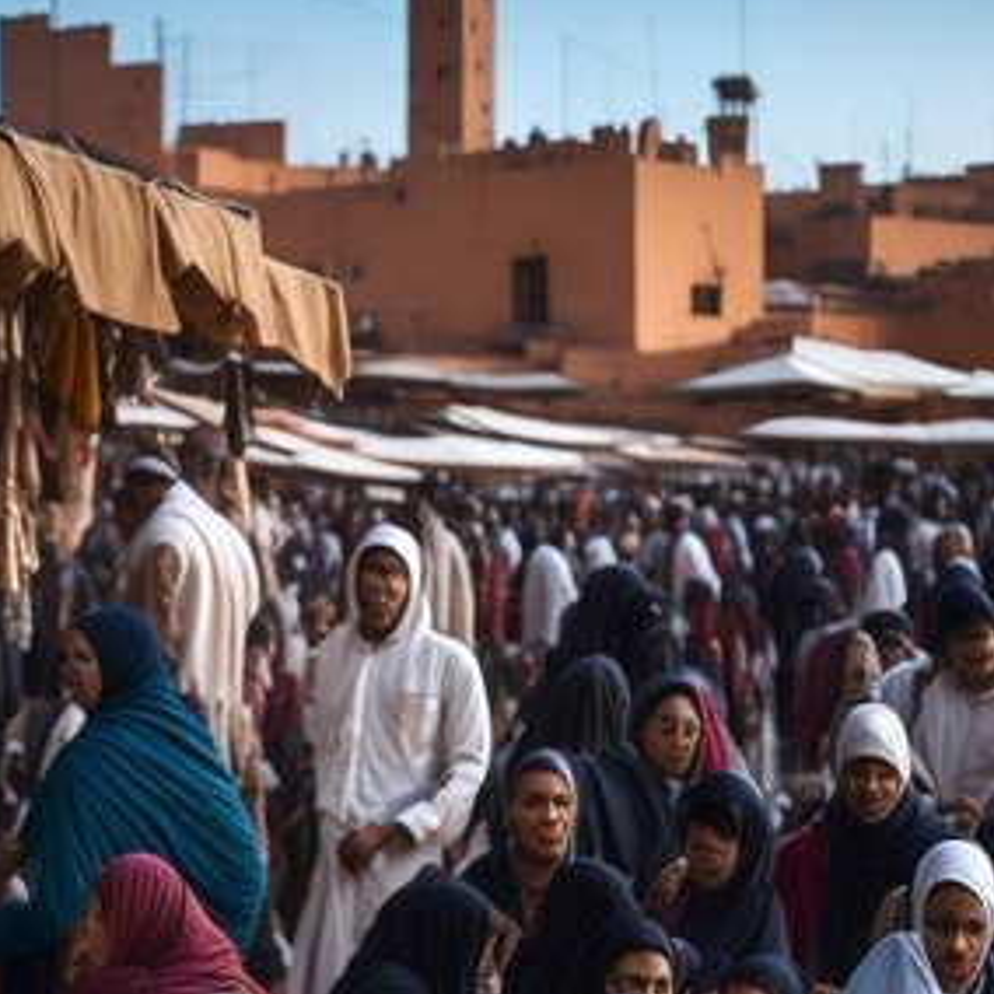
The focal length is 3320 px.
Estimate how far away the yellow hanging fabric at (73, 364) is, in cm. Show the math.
Endpoints: (62, 296), (73, 431)
True size ≈ 37.6 cm
Size in pixels = sqrt((73 - 62)^2 + (431 - 296)^2) = 135 px
Distance from the camera = focal length * true size / size in pixels = 3320 * 37.6 / 135 = 924.7 cm
